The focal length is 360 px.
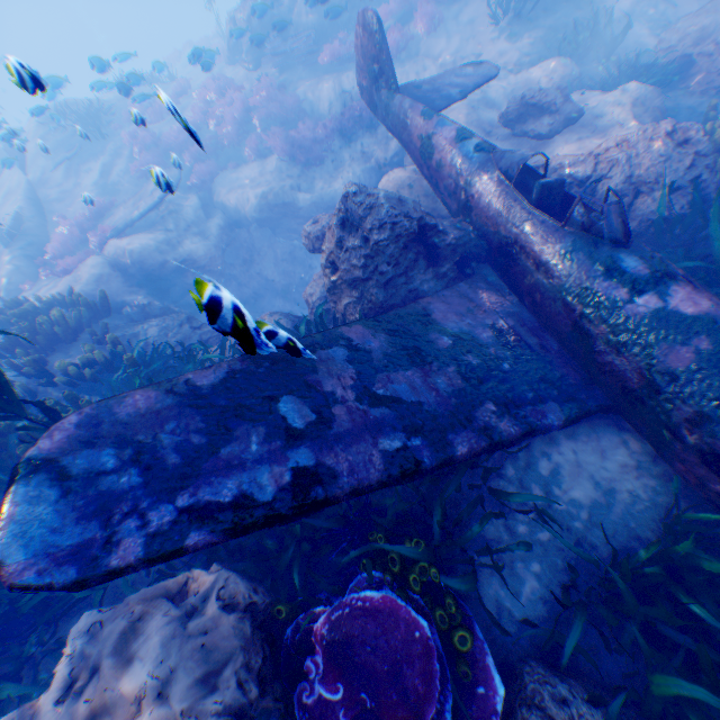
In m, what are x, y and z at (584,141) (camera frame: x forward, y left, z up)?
(7.66, -4.78, 4.66)

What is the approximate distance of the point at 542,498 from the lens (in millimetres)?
3773

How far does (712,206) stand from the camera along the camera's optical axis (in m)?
4.84

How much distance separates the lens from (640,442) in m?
4.22

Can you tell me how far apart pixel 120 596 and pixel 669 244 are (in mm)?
9675

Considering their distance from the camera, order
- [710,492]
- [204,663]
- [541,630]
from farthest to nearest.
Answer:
[710,492] > [541,630] > [204,663]

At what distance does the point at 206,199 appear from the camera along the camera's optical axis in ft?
49.6

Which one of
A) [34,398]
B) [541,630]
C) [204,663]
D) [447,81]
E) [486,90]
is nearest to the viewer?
[204,663]

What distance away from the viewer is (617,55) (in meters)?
10.6

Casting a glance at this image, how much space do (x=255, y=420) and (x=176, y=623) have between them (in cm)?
191

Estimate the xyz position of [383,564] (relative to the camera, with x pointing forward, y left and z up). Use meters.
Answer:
(3.87, -0.25, -2.19)

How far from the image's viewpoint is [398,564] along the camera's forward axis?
3.68m

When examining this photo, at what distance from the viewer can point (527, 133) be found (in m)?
8.16

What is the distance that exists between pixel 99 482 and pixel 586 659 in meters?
4.40

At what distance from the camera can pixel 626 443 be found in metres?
4.25

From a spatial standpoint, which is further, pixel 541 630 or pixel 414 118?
pixel 414 118

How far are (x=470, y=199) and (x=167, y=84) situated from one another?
23536mm

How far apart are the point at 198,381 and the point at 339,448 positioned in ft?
5.52

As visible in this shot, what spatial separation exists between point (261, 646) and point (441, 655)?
1.58 m

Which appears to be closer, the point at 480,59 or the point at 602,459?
the point at 602,459

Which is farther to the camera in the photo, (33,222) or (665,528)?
(33,222)

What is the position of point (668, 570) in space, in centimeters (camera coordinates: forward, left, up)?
(358, -307, -210)

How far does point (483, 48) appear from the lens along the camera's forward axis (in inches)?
494
